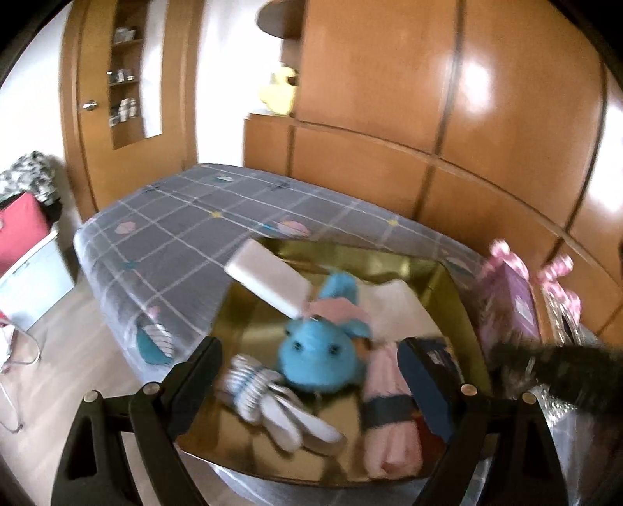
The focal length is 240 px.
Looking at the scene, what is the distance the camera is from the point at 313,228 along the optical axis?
445 mm

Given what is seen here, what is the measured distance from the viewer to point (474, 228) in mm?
462

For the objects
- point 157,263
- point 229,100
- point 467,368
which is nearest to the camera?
point 467,368

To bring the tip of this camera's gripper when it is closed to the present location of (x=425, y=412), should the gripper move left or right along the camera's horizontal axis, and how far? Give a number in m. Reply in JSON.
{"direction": "right", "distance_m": 0.045}

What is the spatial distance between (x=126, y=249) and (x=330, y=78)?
598mm

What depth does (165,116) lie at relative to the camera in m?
1.200

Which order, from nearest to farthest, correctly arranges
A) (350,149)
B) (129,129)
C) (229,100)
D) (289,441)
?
(289,441), (350,149), (229,100), (129,129)

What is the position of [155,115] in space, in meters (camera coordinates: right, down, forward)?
(-1.094, -1.107, 1.160)

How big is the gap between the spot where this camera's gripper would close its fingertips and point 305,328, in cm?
6.6

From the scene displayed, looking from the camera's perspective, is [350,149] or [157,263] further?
[350,149]

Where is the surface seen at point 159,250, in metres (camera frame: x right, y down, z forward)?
(-0.261, -0.036, 0.357)

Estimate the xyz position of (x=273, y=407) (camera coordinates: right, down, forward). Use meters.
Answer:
(-0.028, 0.107, 0.164)

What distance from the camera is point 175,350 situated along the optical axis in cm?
22.9

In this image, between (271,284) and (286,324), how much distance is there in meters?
0.052

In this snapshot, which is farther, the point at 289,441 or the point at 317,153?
the point at 317,153

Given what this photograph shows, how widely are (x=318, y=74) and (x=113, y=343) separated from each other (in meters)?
1.224

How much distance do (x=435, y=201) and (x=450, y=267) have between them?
0.188 m

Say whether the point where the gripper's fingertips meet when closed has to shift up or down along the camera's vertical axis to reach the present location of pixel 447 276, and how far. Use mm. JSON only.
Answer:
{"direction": "up", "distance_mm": 27}

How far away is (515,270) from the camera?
10.28 inches

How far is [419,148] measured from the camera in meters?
0.447

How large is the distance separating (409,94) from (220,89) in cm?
139.2

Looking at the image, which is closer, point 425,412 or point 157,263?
point 425,412

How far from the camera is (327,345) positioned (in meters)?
0.191

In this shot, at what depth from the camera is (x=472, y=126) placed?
1.136 feet

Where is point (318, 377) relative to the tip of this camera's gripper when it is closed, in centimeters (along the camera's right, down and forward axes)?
(0.8, 5.2, 5.2)

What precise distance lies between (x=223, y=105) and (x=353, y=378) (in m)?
1.701

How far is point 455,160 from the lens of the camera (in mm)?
411
